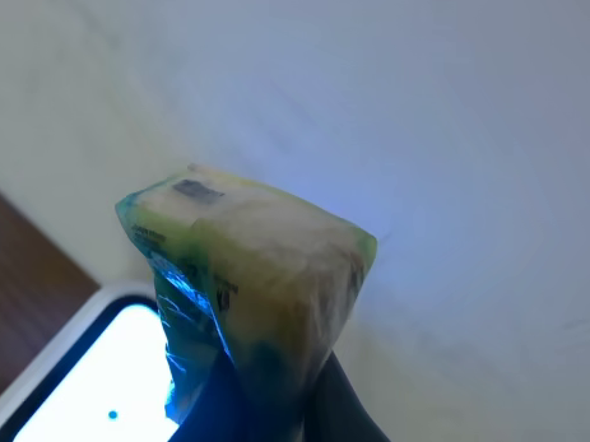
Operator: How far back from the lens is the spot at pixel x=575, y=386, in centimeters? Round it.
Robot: Depth: 20 centimeters.
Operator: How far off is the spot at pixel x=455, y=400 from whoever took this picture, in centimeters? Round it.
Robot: 23 centimeters or so.
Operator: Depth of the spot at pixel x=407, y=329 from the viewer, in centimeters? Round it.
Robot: Close to 22 centimeters.
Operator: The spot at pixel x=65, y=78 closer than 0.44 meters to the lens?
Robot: yes
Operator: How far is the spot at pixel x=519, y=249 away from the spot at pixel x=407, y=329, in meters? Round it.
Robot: Just about 0.07 meters.
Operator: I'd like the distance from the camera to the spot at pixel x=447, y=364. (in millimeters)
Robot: Looks like 218 millimeters.
